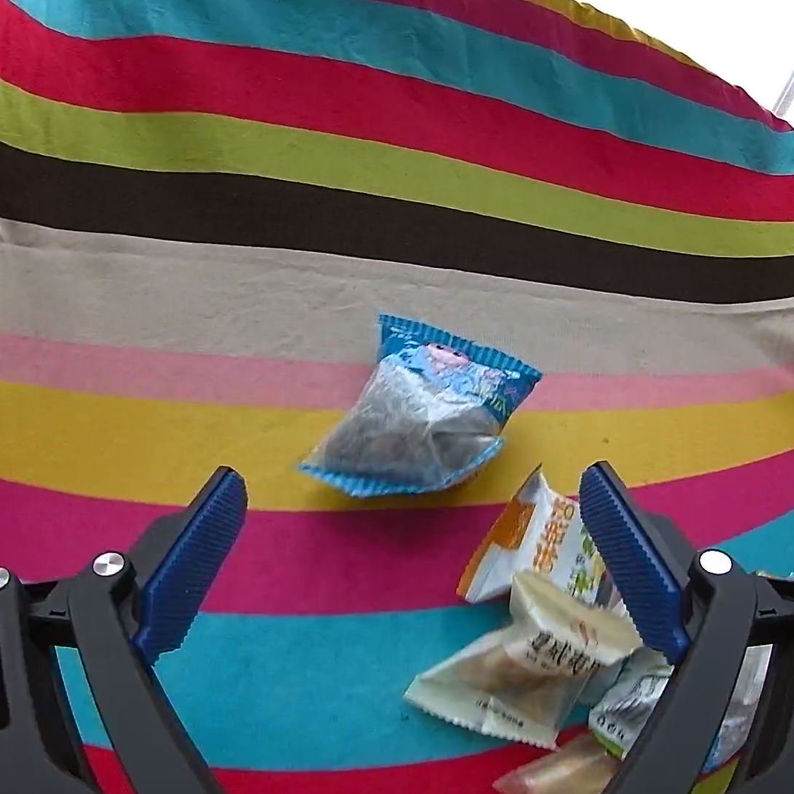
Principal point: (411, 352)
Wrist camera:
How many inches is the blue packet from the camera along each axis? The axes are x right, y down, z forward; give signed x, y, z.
0.1, 1.0, 6.3

